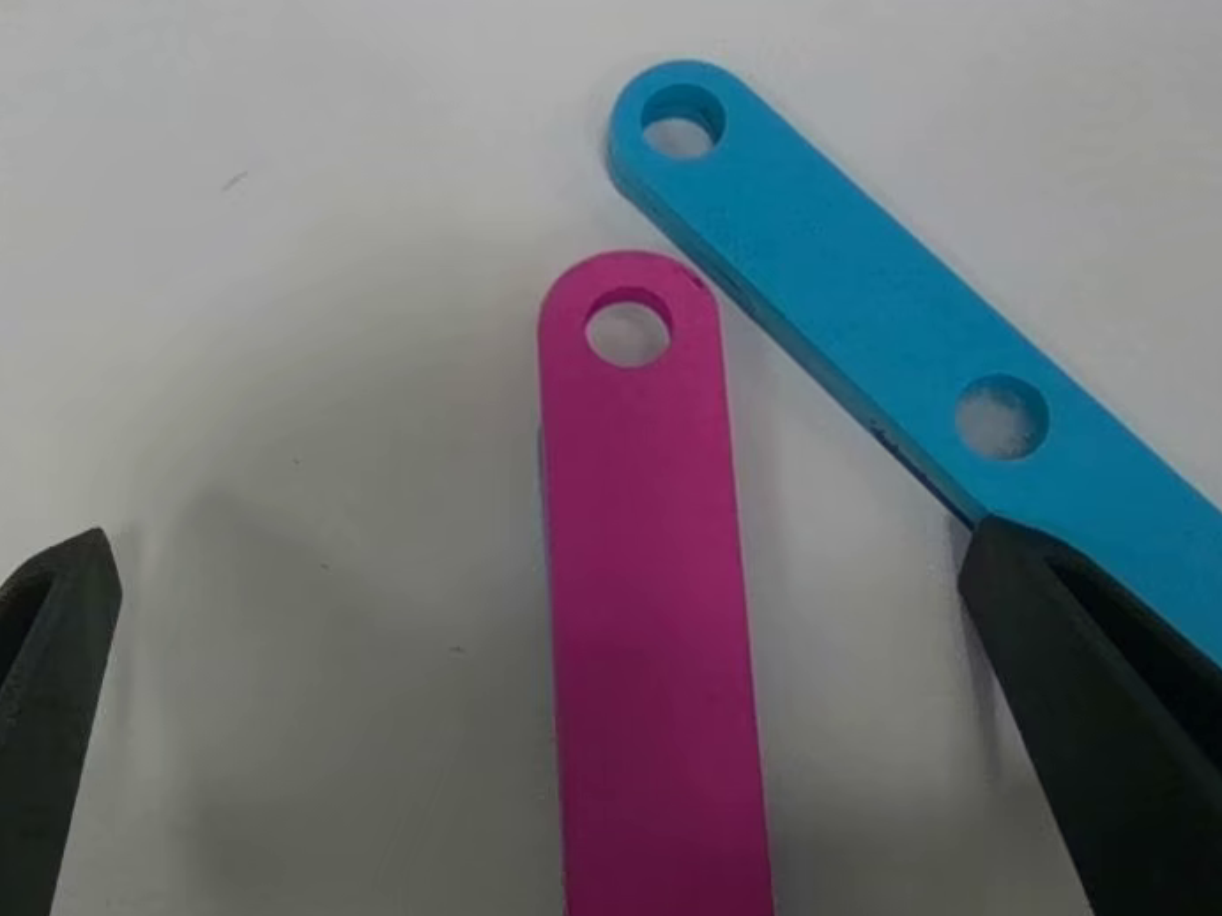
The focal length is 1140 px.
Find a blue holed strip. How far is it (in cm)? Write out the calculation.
Position in the image: (777, 225)
Opposite edges: (995, 513), (1095, 401)
Size in pixels = sqrt((1095 - 995)**2 + (513 - 401)**2) = 150 px
Actual size ~ 1.8 cm
Distance from the camera = focal length * actual size / size in pixels = 1140 * 1.8 / 150 = 13.7 cm
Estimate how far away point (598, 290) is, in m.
0.131
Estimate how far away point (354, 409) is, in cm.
14.1
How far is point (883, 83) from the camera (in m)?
0.147
